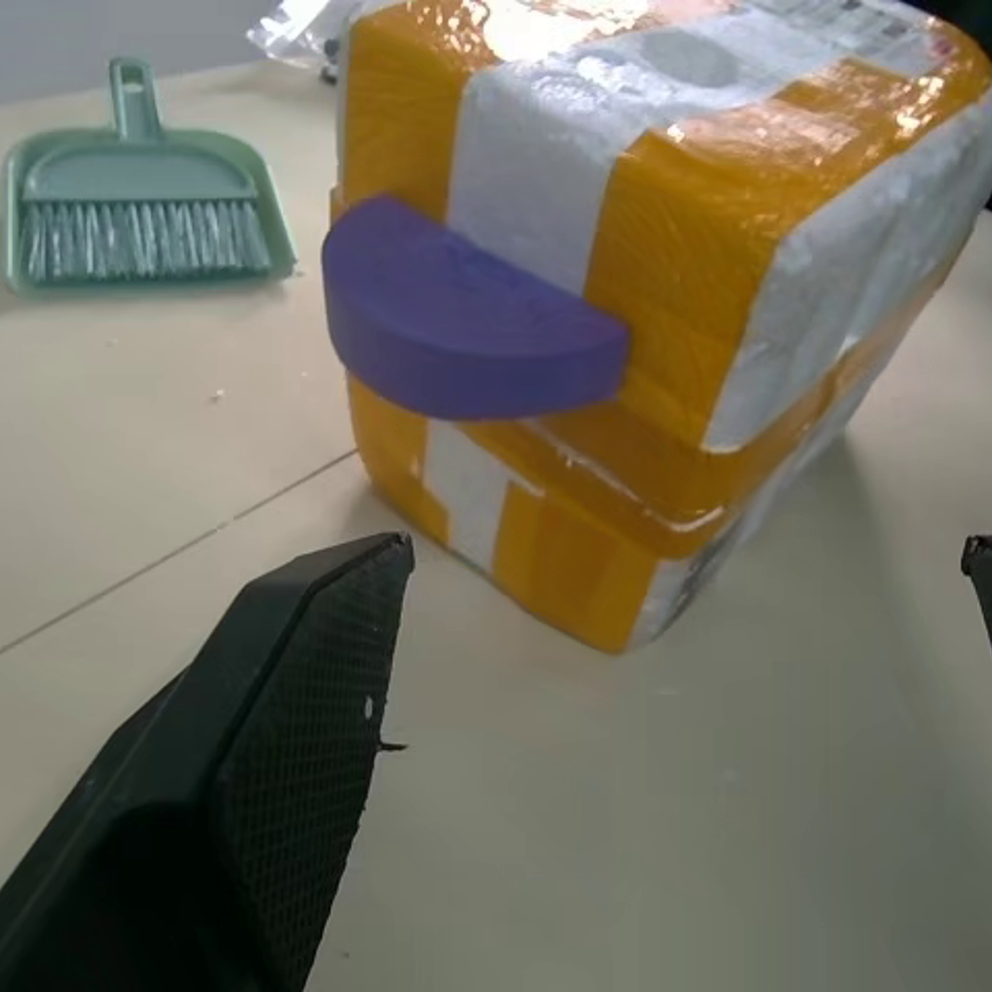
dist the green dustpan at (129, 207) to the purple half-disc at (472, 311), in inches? 12.5 in
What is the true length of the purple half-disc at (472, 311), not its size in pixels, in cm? 7.8 cm
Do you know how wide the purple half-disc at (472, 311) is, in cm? 4.7 cm
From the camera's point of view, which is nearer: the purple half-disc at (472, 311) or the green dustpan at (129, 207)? The purple half-disc
